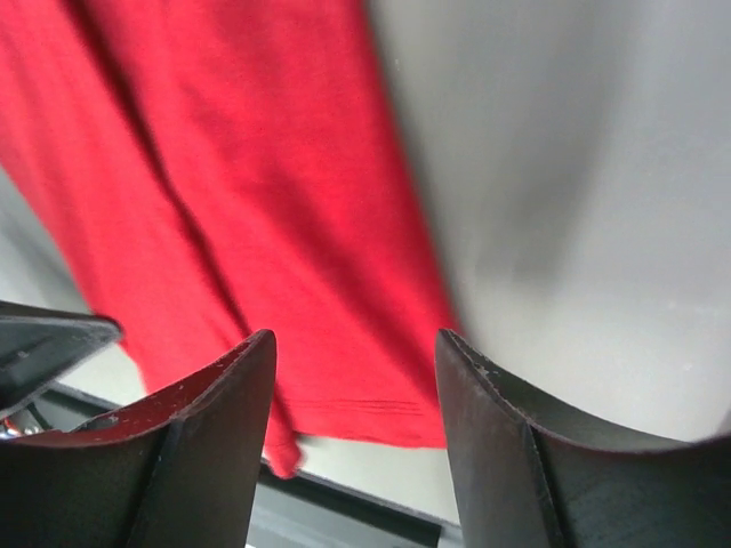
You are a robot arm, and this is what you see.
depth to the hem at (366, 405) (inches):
9.1
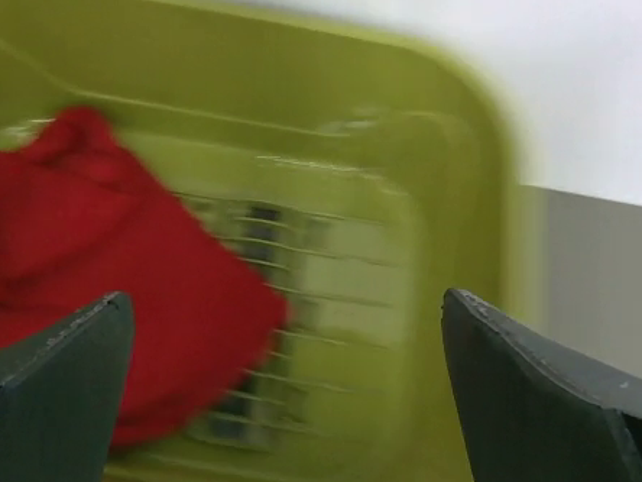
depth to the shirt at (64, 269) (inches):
13.8
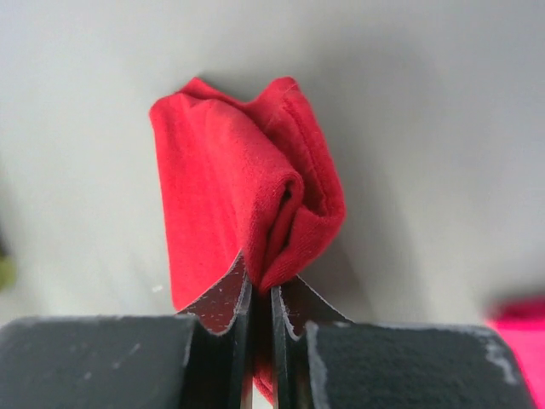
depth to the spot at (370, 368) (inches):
1.2
